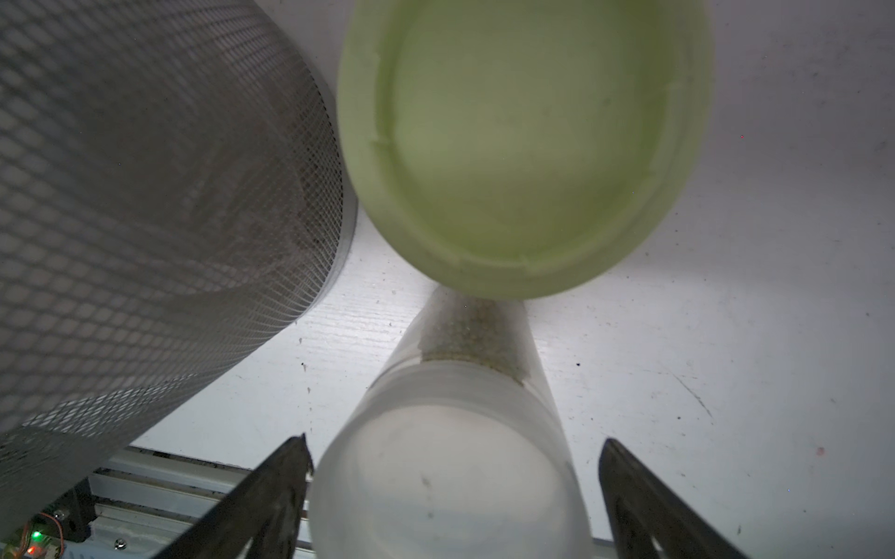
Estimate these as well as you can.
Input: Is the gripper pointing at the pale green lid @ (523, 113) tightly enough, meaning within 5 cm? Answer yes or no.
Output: No
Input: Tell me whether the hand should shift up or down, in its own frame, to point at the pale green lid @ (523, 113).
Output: For pointing at the pale green lid @ (523, 113), the required vertical shift in the tool frame is up.
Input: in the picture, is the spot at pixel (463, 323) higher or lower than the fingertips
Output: In the picture, the spot at pixel (463, 323) appears higher than the fingertips.
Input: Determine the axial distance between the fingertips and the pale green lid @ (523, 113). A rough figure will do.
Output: The fingertips would come level with the pale green lid @ (523, 113) after a forward move of 2 cm.
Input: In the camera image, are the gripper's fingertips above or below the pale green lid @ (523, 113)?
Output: In the camera image, the gripper's fingertips are below the pale green lid @ (523, 113).
